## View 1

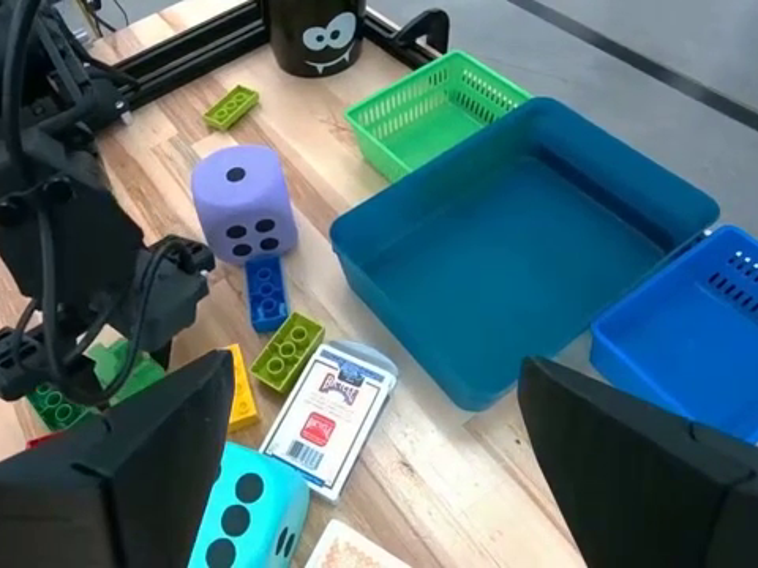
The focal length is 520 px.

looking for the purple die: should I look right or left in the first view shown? left
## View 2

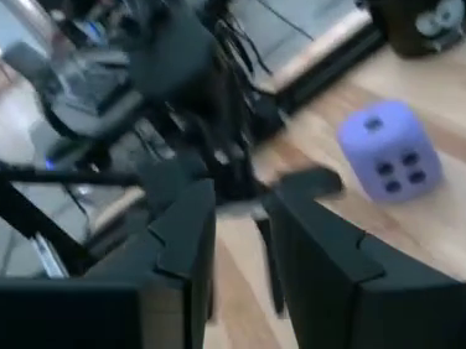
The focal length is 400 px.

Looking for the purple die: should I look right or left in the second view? right
